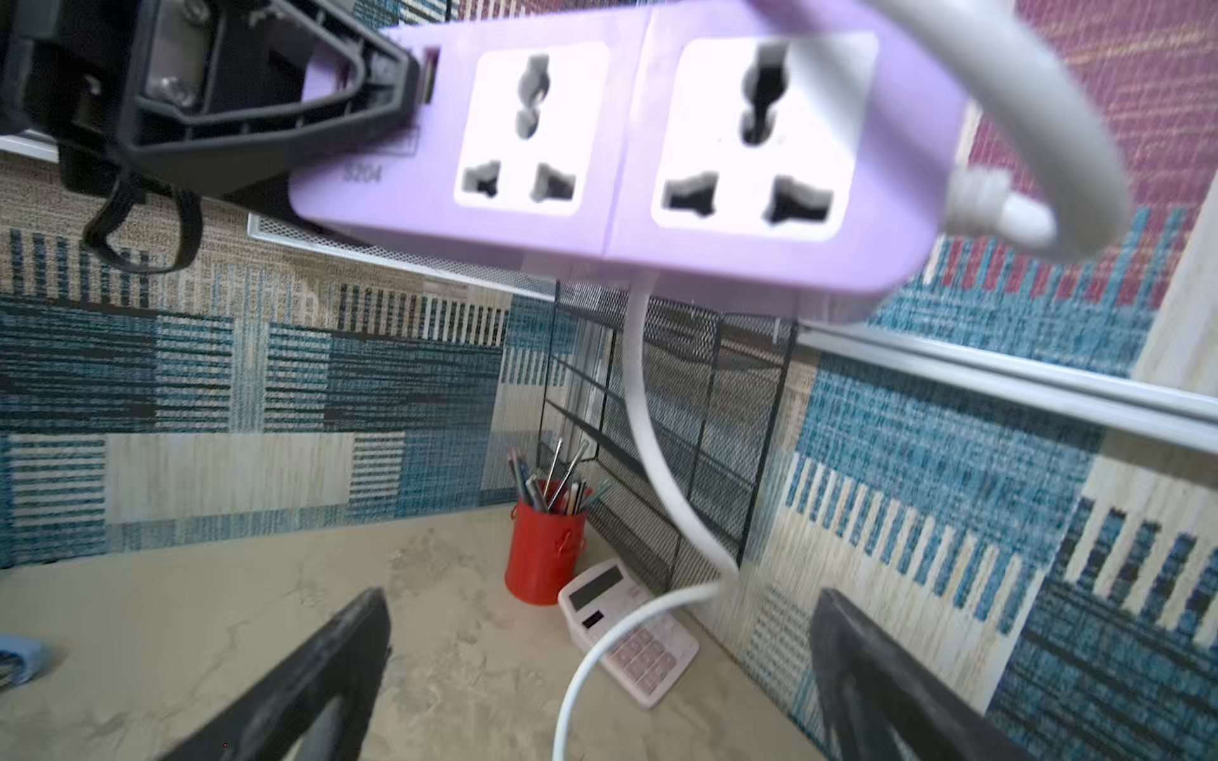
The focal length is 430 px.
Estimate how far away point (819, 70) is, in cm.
7.7
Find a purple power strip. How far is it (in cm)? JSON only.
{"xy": [852, 149], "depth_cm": 7.5}
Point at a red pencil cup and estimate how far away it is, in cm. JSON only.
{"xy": [547, 534], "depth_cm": 51.5}
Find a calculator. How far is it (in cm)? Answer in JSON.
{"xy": [653, 654], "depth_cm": 47.8}
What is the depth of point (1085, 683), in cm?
31.0
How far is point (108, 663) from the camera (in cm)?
36.6
